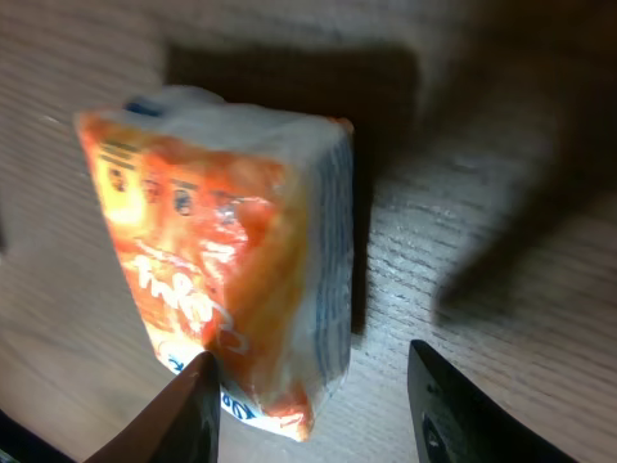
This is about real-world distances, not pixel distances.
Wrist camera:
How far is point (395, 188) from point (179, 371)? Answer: Roughly 6.7 centimetres
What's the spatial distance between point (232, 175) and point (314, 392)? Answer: Roughly 5.7 centimetres
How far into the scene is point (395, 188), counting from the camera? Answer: Roughly 8.6 centimetres
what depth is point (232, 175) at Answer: Roughly 6.6 centimetres
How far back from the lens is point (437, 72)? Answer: Roughly 7.1 centimetres
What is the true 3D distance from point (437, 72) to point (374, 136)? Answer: Roughly 1.6 centimetres
